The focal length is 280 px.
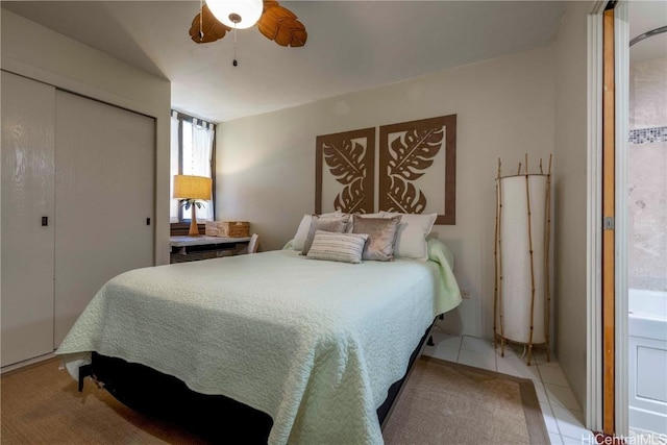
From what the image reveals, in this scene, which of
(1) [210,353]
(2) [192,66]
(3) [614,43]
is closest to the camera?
(1) [210,353]

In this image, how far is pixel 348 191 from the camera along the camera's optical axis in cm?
306

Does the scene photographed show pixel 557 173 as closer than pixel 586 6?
No

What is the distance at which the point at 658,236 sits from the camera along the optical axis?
2.05 metres

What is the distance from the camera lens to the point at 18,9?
191 cm

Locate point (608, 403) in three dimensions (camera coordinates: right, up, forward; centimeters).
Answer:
(130, -86, 134)

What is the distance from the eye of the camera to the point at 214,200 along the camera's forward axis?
418cm

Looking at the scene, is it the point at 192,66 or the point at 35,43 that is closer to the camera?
the point at 35,43

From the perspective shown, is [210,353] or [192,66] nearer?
[210,353]

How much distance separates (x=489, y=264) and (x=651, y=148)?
4.63 ft

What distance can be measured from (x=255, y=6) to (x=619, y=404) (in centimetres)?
253

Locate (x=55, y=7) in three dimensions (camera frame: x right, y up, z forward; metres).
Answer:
(-1.87, 1.44, 1.90)

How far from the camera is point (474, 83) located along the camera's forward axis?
2.51 m

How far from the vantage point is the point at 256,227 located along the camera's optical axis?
149 inches

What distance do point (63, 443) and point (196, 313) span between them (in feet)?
3.06

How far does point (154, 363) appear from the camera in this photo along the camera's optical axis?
123cm

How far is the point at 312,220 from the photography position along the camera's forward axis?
2.59 meters

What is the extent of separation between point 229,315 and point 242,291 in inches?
5.5

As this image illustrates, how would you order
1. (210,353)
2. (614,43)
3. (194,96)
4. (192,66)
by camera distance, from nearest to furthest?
(210,353) < (614,43) < (192,66) < (194,96)

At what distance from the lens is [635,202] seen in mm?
2131

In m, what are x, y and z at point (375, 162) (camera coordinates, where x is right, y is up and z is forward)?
(0.44, 0.62, 2.91)

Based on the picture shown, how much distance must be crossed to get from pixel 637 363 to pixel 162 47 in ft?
12.5

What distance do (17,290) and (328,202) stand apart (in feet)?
8.48
